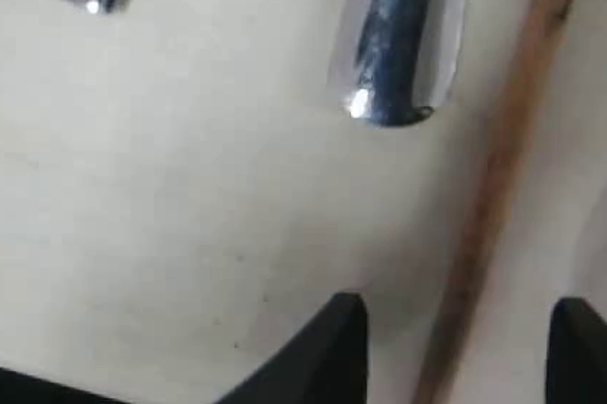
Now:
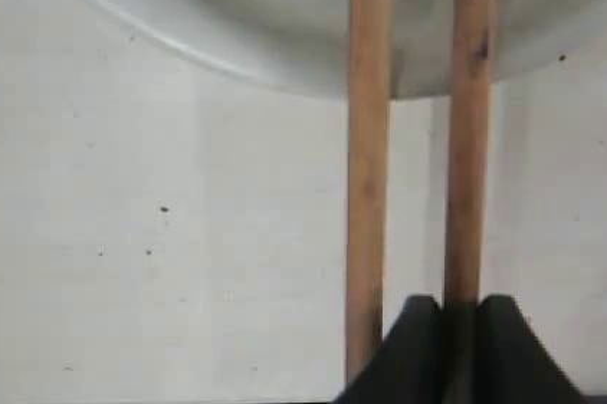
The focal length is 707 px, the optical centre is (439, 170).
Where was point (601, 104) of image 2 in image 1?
out of view
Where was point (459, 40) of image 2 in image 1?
moved
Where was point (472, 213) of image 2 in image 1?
moved
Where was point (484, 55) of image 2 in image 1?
moved
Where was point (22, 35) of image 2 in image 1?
out of view
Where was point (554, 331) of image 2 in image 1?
out of view
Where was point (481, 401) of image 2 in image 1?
on the gripper
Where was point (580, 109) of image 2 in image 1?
out of view
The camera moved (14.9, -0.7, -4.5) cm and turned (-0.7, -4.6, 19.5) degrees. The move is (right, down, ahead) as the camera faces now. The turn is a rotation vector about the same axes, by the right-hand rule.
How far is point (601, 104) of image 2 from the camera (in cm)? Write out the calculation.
In image 1: out of view, so can't triangulate
Estimated depth: about 17.3 cm
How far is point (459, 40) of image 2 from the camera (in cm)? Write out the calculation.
In image 1: it moved, so can't triangulate
Estimated depth: about 10.4 cm
